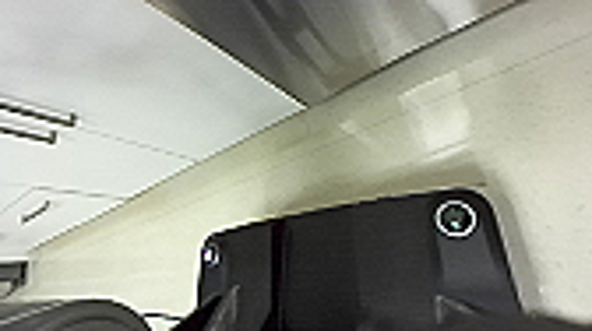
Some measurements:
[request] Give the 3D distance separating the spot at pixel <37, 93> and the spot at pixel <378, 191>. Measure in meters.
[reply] About 0.834 meters.
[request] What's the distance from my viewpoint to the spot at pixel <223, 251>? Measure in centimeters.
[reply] Depth: 74.9 centimeters.
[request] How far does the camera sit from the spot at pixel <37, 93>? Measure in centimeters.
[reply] It's roughly 69.8 centimeters from the lens.
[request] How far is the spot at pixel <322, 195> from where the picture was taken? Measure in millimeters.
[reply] Approximately 932 millimeters.
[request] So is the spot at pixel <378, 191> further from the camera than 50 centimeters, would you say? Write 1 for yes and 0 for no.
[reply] 1
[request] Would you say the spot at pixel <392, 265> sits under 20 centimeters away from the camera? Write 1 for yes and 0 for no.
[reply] 0
